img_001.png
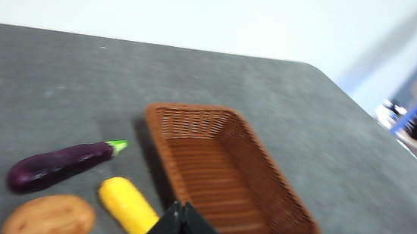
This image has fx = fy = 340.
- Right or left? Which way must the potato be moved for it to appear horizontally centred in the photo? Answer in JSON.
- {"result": "right"}
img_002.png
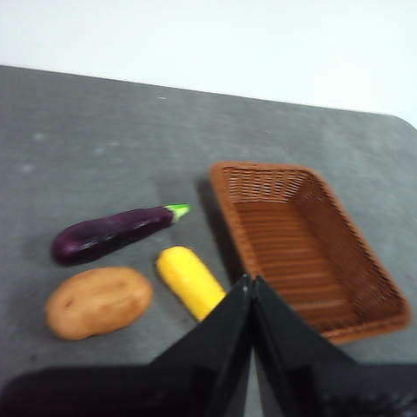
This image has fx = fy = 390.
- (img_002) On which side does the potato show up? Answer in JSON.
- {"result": "left"}
